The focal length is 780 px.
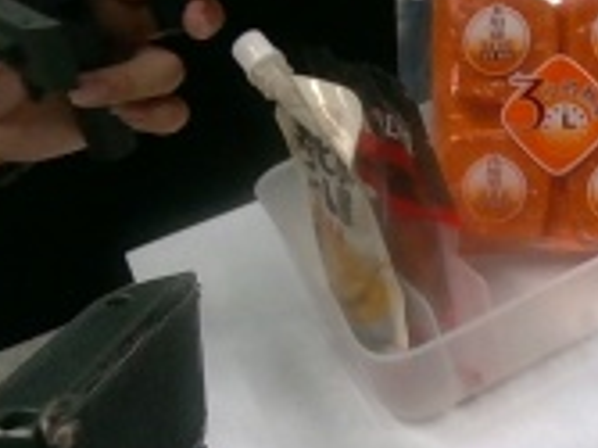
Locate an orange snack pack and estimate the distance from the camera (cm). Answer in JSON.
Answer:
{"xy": [563, 91], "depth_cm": 40.0}

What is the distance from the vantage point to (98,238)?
4.850 ft

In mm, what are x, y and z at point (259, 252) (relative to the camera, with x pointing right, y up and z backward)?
(-25, -21, -551)

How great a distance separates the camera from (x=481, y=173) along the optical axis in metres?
0.423

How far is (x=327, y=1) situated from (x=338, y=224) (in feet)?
3.246

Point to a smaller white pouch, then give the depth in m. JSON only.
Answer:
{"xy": [345, 216], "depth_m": 0.348}

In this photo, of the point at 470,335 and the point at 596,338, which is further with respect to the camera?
the point at 596,338

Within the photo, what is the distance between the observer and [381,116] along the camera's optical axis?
13.35 inches

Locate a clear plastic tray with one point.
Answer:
[592,302]

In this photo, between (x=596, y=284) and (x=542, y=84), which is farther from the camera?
(x=542, y=84)

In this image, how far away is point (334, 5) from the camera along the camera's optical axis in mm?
1284

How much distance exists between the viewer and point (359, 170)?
0.337 meters

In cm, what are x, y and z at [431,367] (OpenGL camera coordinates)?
(5.9, -6.4, -34.0)

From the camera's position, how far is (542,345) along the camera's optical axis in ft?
1.191

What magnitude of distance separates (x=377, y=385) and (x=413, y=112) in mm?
128

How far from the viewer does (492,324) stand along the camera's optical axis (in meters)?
0.339

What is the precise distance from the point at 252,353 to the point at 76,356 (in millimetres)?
383

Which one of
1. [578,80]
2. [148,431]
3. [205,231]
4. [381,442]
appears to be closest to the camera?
[148,431]

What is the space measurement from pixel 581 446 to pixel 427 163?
14.1 cm

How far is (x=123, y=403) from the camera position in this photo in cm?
7.8
